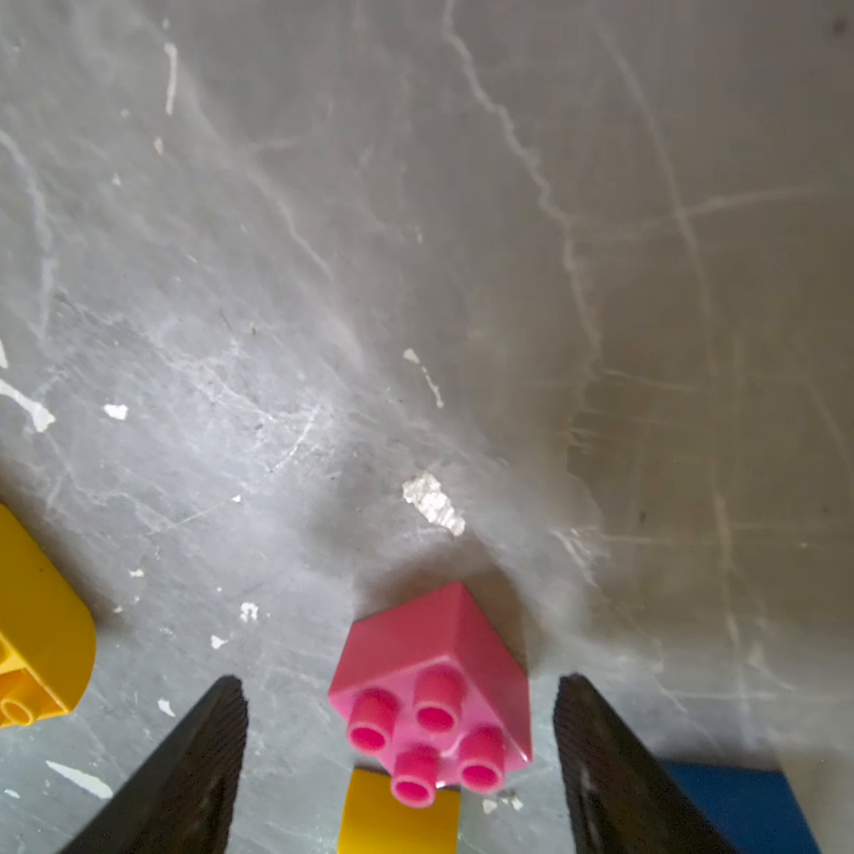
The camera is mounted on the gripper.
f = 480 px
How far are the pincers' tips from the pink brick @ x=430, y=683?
approx 1.0 centimetres
